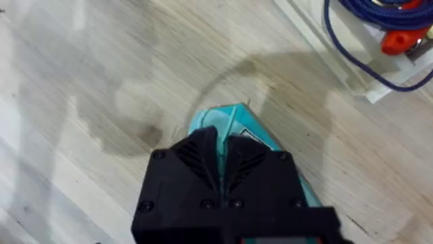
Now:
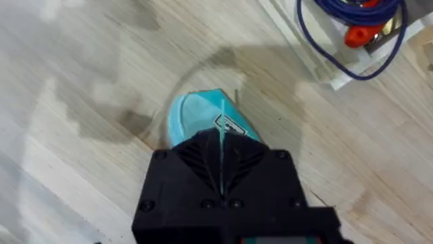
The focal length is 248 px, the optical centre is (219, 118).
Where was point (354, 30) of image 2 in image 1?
[393, 36]
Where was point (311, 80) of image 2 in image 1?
[343, 92]
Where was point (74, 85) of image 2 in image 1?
[99, 102]
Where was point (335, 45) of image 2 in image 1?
[369, 53]
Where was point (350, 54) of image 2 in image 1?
[388, 62]
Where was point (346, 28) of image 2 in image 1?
[383, 33]
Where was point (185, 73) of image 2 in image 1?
[206, 88]
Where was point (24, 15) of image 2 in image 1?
[55, 38]
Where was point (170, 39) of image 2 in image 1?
[191, 54]
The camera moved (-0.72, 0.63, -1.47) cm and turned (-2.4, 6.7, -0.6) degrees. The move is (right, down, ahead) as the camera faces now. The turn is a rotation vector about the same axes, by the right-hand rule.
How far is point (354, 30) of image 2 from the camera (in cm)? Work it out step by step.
In image 1: (393, 36)
Lens distortion: small
Corrected for the turn = (393, 36) rotated by (2.4, -6.7, 0.6) degrees = (356, 32)
Shift in x = 356 − 354 = 2 px, too small to triangulate
Depth ≈ 21.6 cm
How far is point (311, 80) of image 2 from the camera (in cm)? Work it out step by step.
In image 1: (343, 92)
Lens distortion: small
Corrected for the turn = (343, 92) rotated by (2.4, -6.7, 0.6) degrees = (309, 84)
Shift in y = 84 − 80 = 4 px, too small to triangulate
Depth ≈ 27.9 cm
